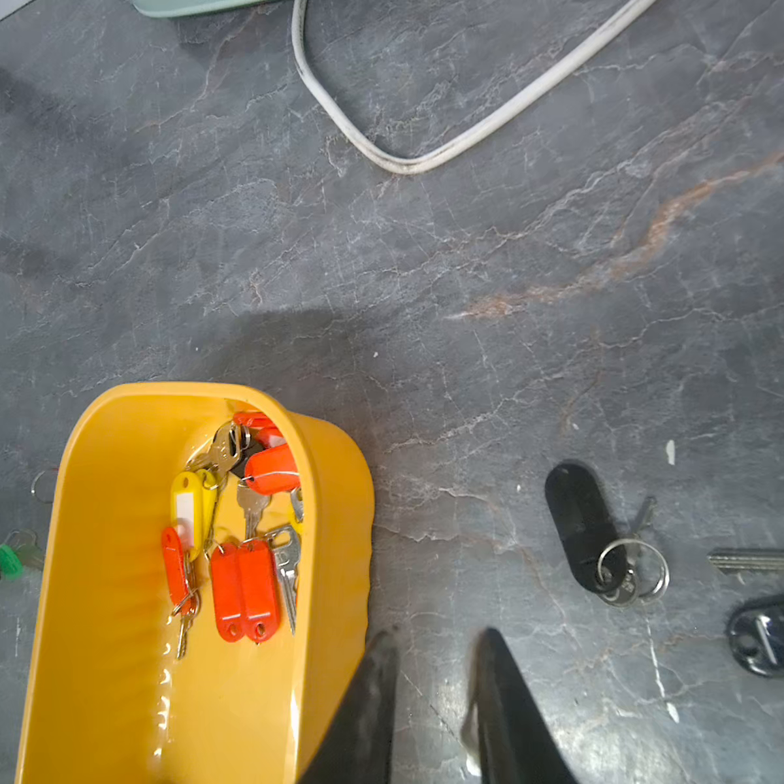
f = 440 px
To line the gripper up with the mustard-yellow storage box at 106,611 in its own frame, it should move 0.180m to the left and 0.119m down.
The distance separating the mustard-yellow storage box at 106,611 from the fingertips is 0.238m.
